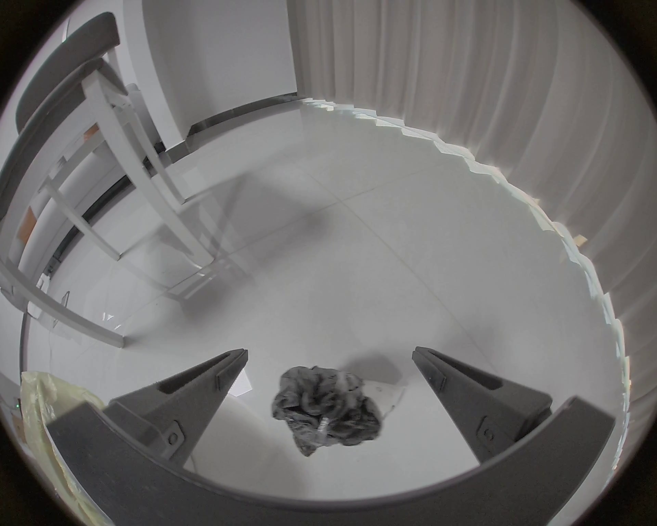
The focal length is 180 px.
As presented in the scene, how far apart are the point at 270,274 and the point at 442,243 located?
1.247 feet

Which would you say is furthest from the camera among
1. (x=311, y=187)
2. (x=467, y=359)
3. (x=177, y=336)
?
(x=311, y=187)

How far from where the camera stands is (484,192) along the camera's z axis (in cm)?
48.1

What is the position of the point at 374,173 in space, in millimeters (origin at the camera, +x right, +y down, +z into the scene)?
(149, -290, 527)

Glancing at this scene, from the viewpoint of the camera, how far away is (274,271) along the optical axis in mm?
344

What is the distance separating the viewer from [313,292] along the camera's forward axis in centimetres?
31.5

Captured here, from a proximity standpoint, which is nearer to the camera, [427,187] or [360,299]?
[360,299]

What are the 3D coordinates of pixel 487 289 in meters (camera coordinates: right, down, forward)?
(0.333, 0.055, 0.294)

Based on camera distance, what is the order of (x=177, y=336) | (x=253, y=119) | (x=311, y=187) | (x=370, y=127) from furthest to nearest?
1. (x=253, y=119)
2. (x=370, y=127)
3. (x=311, y=187)
4. (x=177, y=336)

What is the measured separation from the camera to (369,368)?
0.242m

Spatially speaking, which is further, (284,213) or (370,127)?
(370,127)

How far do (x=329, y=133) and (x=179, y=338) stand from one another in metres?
0.973

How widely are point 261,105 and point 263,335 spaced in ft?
6.884

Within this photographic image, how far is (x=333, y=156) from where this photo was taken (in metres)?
0.602

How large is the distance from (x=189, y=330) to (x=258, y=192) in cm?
41.2

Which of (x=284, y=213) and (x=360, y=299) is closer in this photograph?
(x=360, y=299)

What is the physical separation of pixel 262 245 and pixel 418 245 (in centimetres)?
34.5

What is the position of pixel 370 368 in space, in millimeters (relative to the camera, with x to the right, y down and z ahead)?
(64, 159, 242)

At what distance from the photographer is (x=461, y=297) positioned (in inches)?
11.45

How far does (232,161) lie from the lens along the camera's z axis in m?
0.658

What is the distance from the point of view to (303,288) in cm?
32.1

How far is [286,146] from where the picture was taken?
0.690 meters

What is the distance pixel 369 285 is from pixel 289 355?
0.594 ft
